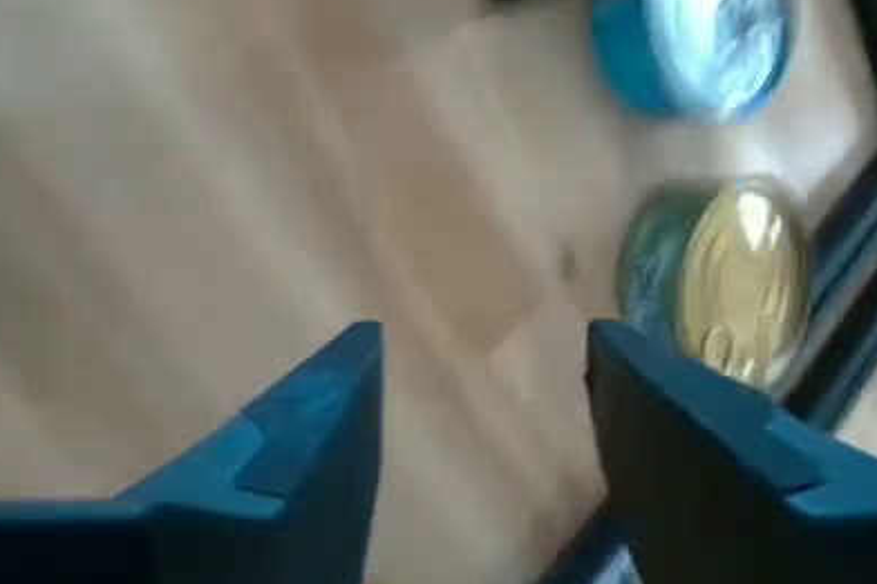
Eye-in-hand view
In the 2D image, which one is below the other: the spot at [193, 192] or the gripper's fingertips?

the gripper's fingertips

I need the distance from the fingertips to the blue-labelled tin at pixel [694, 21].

21.0 centimeters

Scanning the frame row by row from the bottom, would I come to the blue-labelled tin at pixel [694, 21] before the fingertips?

no

